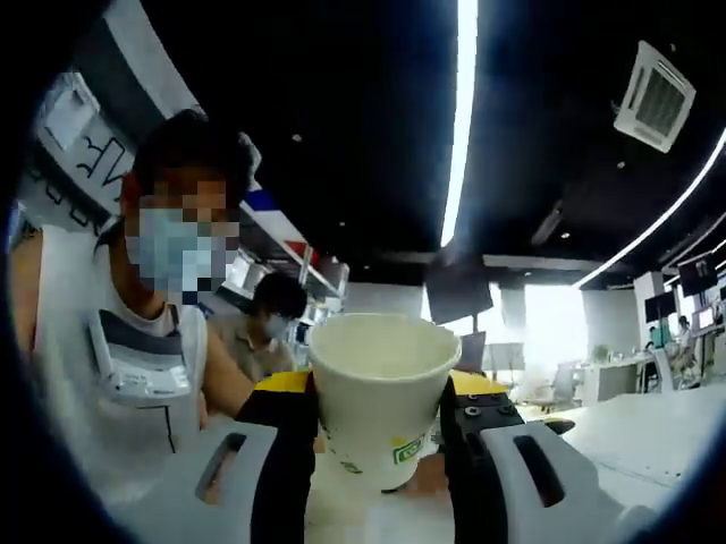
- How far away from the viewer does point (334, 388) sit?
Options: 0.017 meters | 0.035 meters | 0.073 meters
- 0.073 meters
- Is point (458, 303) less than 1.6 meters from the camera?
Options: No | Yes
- Yes
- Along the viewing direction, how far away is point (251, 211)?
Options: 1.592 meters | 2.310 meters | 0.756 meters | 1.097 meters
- 1.592 meters
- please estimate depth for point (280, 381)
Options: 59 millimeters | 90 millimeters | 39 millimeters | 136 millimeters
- 90 millimeters
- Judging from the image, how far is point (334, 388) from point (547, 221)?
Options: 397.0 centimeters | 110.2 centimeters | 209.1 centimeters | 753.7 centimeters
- 397.0 centimeters
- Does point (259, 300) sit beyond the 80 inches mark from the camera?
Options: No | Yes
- No
